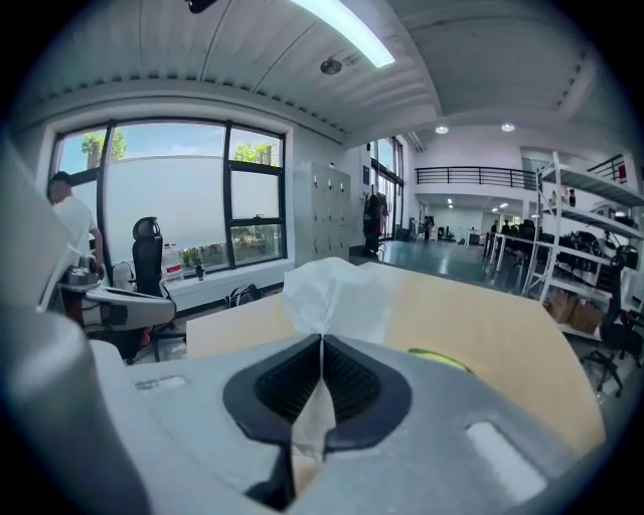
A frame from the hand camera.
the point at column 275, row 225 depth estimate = 239 centimetres
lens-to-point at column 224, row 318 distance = 38 centimetres
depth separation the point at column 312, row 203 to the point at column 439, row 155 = 155 centimetres
